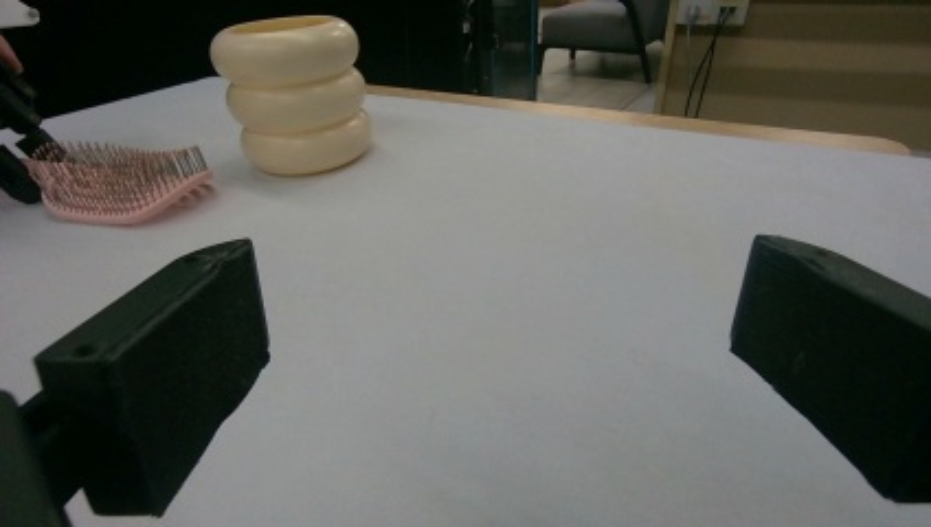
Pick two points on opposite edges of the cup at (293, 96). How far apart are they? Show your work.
True span ≈ 9.7 cm
Edges: (230, 106), (364, 85)
Span in pixels = √((364 − 230)² + (106 − 85)²) = 136 px
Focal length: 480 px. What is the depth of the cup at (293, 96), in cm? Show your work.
Distance = focal length × true span ÷ span in pixels = 480 × 9.7 ÷ 136 = 34.2 cm
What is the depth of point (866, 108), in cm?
115.2
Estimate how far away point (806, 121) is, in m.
1.234
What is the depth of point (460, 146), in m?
0.395
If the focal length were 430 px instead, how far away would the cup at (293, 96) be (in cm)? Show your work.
Distance = focal length × true span ÷ span in pixels = 430 × 9.7 ÷ 136 = 30.7 cm
